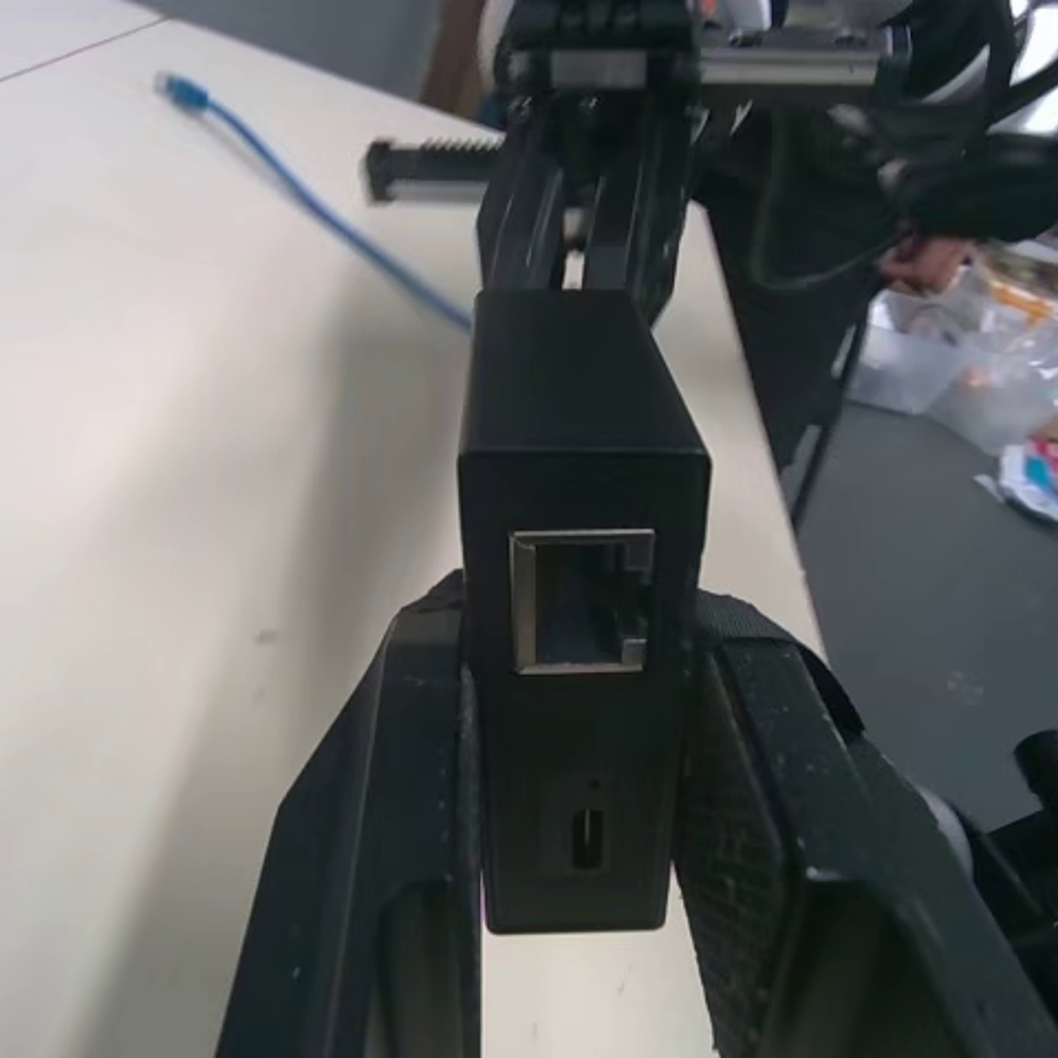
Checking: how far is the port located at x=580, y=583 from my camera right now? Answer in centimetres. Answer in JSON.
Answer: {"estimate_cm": 7.2}
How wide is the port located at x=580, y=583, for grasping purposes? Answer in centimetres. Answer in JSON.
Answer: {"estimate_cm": 1.1}
